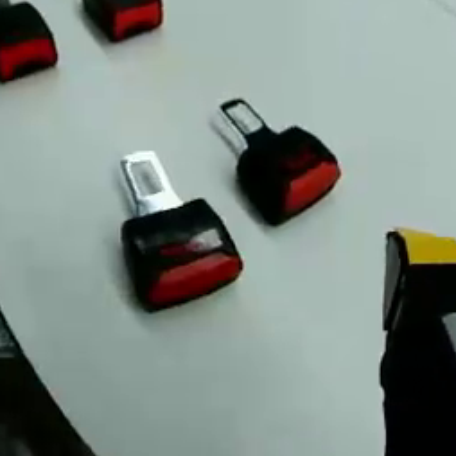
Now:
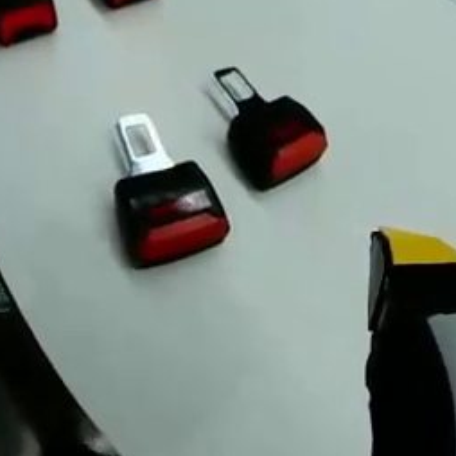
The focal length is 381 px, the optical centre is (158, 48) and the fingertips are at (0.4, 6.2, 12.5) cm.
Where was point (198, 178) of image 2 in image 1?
[208, 217]
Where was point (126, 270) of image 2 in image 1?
[136, 314]
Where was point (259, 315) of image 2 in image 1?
[278, 351]
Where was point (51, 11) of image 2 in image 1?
[51, 45]
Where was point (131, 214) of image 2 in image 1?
[140, 256]
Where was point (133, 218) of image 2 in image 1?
[142, 260]
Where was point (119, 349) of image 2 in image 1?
[134, 394]
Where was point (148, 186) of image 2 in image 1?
[157, 226]
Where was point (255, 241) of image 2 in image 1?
[270, 276]
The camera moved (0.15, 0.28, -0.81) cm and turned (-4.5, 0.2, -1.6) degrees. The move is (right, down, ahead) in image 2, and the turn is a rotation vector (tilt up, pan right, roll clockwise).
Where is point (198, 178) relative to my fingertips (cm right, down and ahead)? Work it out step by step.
Match in image 1: (208, 217)
Lens distortion: too large to triangulate
Depth ~ 19.5 cm
Right of the camera ~ 2.1 cm
Down from the camera ~ 7.0 cm
From the fingertips = (right, down, depth) - fingertips = (2.1, 7.0, 19.5) - (0.4, 6.2, 12.5) = (1.7, 0.8, 7.0) cm
Would closing now pinch that exact spot? no
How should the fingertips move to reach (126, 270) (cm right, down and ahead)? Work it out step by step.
Match in image 1: (136, 314)
Lens distortion: too large to triangulate
Depth ~ 17.4 cm
Right of the camera ~ -1.7 cm
Down from the camera ~ 11.5 cm
From the fingertips = (right, down, depth) - fingertips = (-1.7, 11.5, 17.4) - (0.4, 6.2, 12.5) = (-2.1, 5.3, 4.9) cm
Would closing now pinch that exact spot? no
